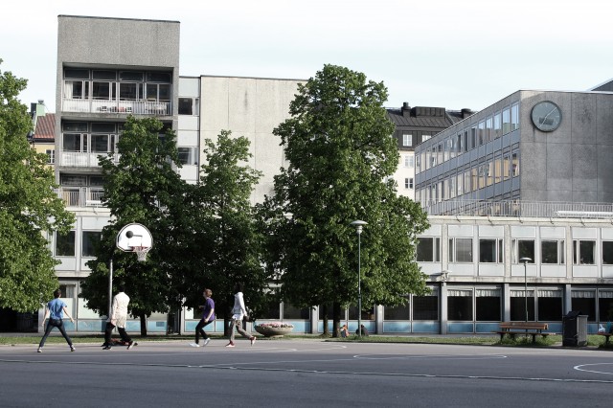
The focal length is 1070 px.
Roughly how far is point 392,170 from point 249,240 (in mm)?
7088

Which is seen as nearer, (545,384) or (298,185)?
(545,384)

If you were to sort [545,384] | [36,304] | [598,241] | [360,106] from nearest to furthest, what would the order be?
[545,384]
[36,304]
[360,106]
[598,241]

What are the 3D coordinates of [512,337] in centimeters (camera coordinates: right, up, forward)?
(711, -460, 3700)

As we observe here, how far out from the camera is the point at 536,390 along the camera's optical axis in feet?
46.6

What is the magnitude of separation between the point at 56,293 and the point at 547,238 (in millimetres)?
41166

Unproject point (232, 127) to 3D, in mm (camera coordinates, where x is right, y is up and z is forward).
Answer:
(-4799, 4923, 69438)

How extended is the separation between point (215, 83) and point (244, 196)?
22.6 metres

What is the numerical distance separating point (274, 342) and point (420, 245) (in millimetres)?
28108

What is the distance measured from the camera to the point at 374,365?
20.2 meters

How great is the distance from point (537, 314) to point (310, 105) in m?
23.1

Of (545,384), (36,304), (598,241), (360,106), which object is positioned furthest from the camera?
(598,241)

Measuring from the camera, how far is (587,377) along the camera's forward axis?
16766 mm

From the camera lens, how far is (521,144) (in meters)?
70.5

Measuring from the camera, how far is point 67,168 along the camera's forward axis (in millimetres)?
65375

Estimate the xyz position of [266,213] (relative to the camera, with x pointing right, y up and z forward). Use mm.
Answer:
(-1764, -404, 47656)

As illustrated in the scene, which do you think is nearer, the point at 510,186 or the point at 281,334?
the point at 281,334

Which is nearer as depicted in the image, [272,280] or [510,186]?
[272,280]

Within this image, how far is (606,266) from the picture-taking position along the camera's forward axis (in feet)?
210

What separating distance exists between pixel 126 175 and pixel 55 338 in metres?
7.80

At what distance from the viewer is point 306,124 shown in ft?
154

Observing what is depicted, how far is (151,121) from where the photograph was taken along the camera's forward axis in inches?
1857

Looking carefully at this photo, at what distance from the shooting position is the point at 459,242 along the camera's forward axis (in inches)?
2488
